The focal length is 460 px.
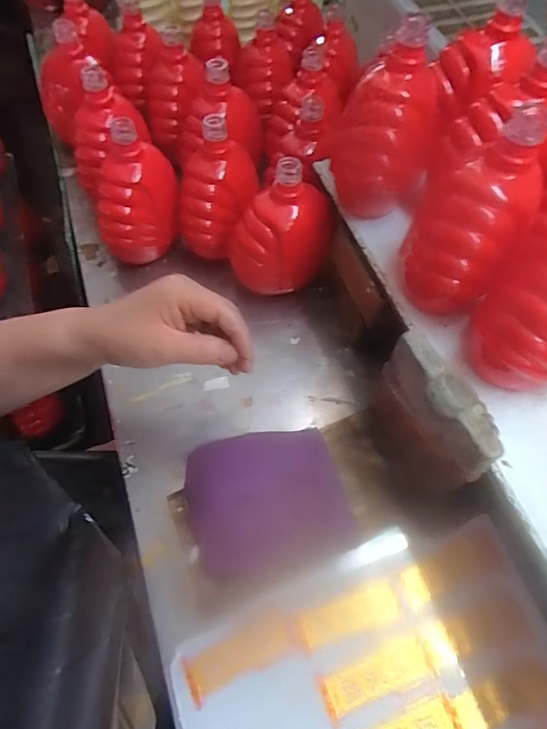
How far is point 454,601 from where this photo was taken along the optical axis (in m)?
0.40

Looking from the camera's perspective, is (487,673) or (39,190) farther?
(39,190)

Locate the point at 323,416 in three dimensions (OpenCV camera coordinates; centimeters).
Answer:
(5.5, 5.8, 51.1)

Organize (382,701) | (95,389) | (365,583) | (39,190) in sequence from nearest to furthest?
(382,701) < (365,583) < (95,389) < (39,190)

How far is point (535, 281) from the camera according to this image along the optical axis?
324 millimetres

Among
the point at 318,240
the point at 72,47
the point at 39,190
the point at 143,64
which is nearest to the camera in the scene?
the point at 318,240

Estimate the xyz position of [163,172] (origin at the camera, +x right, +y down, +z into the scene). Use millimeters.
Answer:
(-135, -235, 559)

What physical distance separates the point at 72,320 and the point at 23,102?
4.079ft

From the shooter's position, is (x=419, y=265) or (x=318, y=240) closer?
(x=419, y=265)

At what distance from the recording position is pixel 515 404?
383mm

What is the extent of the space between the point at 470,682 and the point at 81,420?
768 millimetres

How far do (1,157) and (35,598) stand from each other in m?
0.90

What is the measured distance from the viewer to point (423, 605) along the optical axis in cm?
41.1

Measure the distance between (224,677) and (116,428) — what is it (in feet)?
0.84

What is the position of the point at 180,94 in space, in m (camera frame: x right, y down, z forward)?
(-0.128, -0.371, 0.629)

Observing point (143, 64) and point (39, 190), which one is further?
point (39, 190)

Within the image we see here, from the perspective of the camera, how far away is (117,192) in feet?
1.68

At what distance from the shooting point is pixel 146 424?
1.623 feet

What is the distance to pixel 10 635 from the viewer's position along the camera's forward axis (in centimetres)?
23.6

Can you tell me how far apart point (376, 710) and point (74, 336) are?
15.21 inches

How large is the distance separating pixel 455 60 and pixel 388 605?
0.54 m

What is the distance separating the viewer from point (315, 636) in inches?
15.54

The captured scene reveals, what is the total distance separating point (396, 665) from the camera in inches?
15.19
